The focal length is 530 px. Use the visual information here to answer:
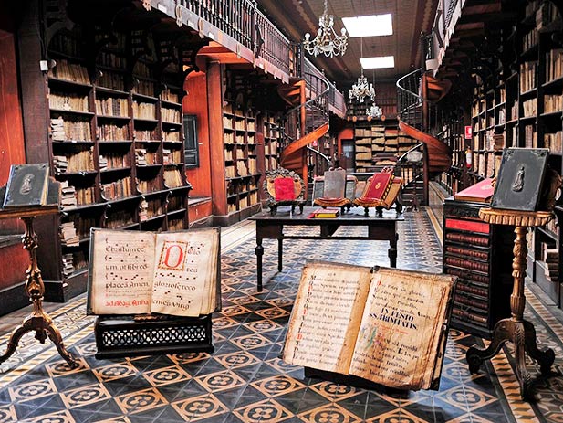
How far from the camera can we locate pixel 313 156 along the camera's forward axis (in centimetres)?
1974

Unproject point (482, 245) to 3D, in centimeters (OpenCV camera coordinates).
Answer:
(147, 25, 391)

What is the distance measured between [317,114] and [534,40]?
1201 cm

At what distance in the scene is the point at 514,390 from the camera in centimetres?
312

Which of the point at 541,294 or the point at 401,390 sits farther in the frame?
the point at 541,294

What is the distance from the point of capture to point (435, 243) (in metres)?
7.97

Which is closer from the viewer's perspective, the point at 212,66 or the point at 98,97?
the point at 98,97

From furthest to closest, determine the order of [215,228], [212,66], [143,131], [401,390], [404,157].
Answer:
[404,157], [212,66], [143,131], [215,228], [401,390]

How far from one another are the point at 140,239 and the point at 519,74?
4.87 metres

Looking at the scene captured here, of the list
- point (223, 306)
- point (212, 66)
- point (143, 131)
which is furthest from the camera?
point (212, 66)

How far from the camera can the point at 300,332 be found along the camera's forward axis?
3.35 metres

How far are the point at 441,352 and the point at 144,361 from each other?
1.99m

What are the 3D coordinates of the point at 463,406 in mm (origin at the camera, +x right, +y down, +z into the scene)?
(1009, 1075, 2948)

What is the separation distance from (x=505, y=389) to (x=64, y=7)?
16.2 feet

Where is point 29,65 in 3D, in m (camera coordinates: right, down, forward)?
(-2.43, -1.41, 5.13)

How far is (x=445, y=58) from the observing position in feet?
32.8

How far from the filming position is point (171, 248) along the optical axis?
12.6 ft

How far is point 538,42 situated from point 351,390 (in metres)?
4.12

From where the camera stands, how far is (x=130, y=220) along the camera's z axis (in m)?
7.15

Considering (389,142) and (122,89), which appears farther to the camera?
(389,142)

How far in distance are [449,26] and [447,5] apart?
0.68 m

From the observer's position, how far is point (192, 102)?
33.4ft

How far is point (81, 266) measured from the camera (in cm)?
590
